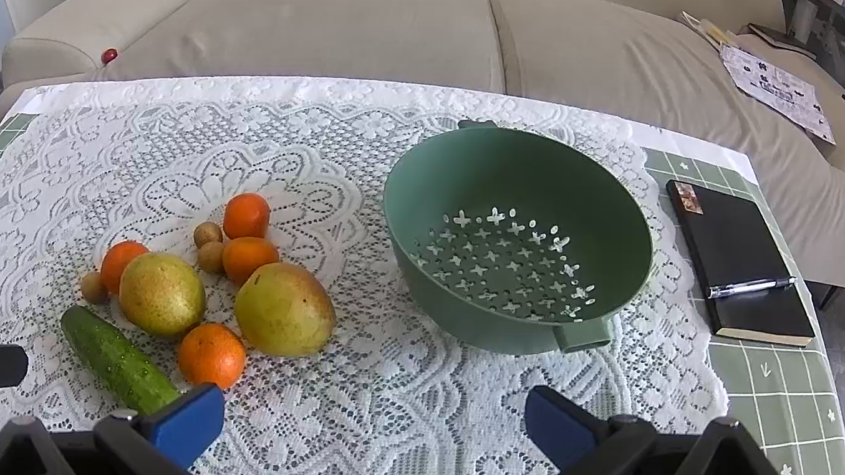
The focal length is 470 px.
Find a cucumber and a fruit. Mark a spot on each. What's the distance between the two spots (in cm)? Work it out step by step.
Cucumber: pixel (125, 370), depth ≈ 27.6 cm
Fruit: pixel (284, 311), depth ≈ 29.2 cm
Offset across the image ≈ 11.6 cm
Depth offset = 29.2 - 27.6 = 1.6 cm
Straight-line distance = sqrt(offset across the image^2 + depth offset^2) = sqrt(11.6^2 + 1.6^2) = 11.7 cm
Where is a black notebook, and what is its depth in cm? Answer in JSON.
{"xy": [731, 244], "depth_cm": 38.6}
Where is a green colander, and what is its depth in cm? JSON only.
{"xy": [519, 244], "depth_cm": 39.9}
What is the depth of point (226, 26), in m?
0.730
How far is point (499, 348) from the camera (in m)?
0.294
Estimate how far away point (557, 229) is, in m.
0.392
